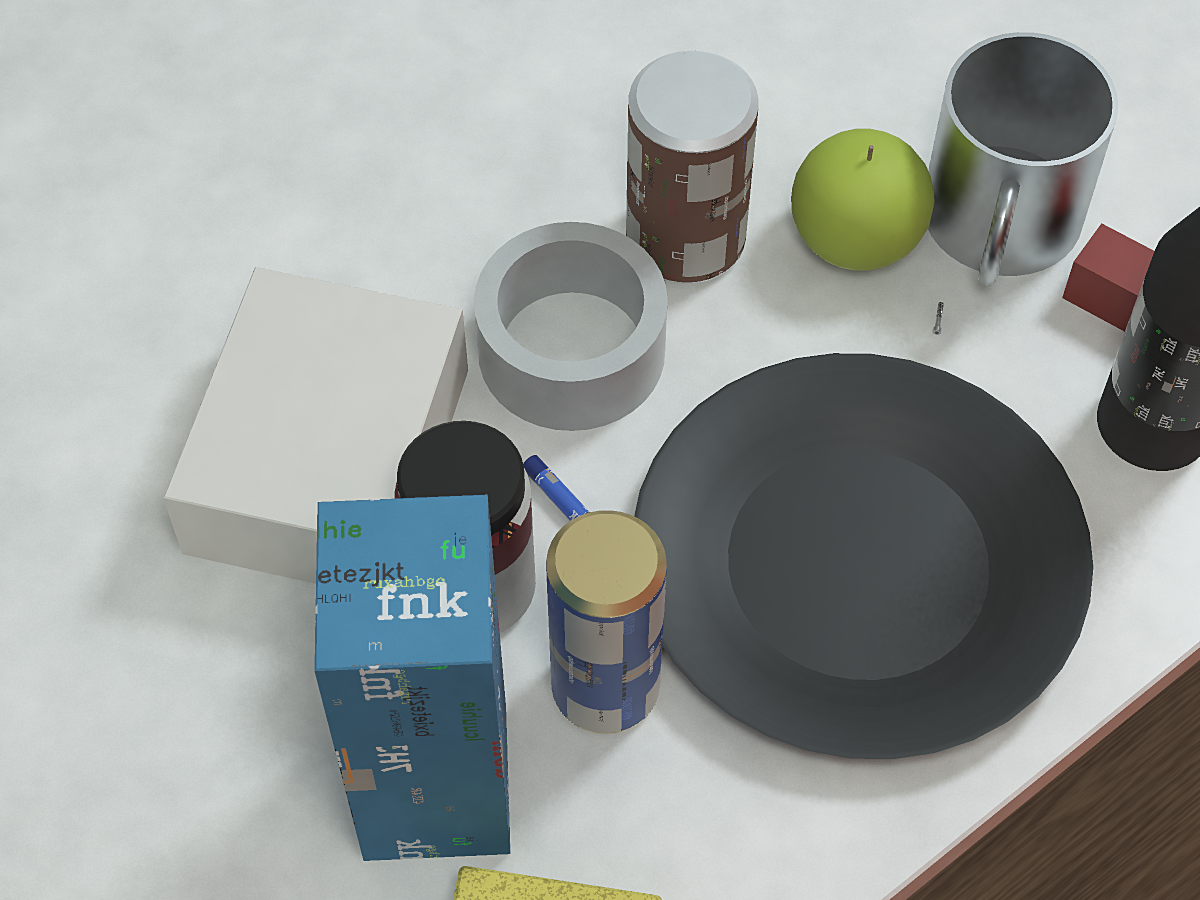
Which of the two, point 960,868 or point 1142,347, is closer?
point 1142,347

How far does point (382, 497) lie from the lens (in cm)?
107.4

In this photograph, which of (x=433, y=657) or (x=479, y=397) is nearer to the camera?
(x=433, y=657)

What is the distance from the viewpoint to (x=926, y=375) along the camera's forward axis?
115.7 centimetres

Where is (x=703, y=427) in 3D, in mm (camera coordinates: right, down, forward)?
(53, -12, 1143)

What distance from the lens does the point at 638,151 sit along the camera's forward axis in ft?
3.71

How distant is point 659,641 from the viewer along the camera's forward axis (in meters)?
1.02

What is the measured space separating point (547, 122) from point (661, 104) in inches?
6.39

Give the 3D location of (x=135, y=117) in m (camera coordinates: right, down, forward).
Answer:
(-0.266, -0.190, 1.270)

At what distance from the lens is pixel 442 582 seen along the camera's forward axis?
2.890 feet

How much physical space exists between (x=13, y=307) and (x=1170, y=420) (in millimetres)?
613

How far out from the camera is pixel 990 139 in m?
1.25

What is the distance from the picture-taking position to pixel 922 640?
3.597 ft

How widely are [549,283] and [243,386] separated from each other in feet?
0.61

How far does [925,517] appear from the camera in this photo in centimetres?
113.2

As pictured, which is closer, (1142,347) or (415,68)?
(1142,347)

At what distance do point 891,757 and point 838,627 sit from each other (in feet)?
0.26
